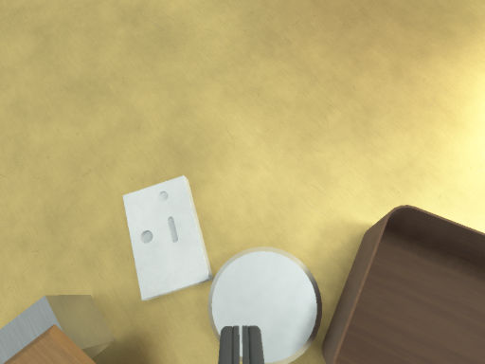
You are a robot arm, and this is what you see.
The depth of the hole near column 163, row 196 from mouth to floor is 3 millimetres.
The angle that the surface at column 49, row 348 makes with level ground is 33 degrees.
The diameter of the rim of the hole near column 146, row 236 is 11 millimetres.
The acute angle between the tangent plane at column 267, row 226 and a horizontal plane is 0 degrees.
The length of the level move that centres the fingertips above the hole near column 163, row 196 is 133 millimetres.
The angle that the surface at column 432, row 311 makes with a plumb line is 90 degrees.
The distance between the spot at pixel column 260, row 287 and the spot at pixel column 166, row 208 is 111 millimetres.
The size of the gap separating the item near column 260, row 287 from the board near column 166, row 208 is 7 millimetres.
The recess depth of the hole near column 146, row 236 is 7 millimetres.
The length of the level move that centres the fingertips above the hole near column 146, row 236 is 121 millimetres.
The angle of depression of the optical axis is 71 degrees.
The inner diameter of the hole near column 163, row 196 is 10 millimetres.
